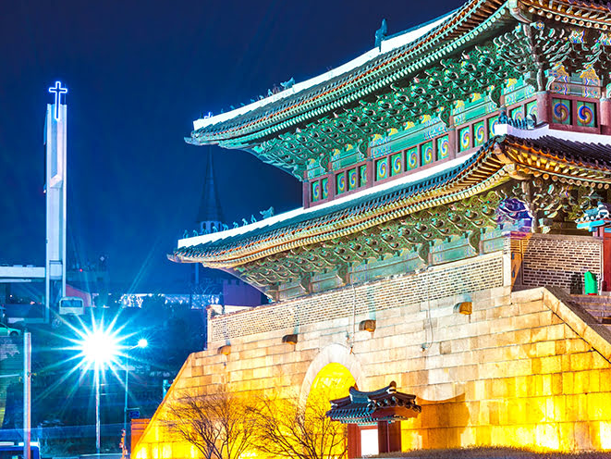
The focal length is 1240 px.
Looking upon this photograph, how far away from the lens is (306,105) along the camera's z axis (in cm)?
3912

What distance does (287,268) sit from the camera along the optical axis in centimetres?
4212

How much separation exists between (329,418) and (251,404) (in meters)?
5.59

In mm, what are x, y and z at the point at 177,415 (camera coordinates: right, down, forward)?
(-4438, 6451, 43315)

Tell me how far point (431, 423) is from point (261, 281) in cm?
1410

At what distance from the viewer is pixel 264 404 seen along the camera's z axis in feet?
129

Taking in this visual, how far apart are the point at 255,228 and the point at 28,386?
392 inches

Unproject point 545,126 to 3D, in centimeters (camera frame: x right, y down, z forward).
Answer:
(584, -251, 2990)

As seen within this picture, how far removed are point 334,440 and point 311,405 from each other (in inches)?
55.1

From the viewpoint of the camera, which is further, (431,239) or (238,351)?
(238,351)

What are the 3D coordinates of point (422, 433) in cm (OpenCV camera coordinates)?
(299, 521, 3155)

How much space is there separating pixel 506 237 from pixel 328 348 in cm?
906

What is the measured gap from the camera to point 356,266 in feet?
128

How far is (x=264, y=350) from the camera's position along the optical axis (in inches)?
1620

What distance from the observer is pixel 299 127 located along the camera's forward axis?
41418 mm

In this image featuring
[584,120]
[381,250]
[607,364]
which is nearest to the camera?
[607,364]

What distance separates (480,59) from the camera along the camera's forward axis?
106ft

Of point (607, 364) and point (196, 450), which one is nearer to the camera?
point (607, 364)

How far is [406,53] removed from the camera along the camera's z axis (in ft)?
109

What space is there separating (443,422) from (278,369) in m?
10.1

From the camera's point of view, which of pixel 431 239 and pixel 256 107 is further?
pixel 256 107

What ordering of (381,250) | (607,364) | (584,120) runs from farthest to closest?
(381,250), (584,120), (607,364)

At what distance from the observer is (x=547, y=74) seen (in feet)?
102
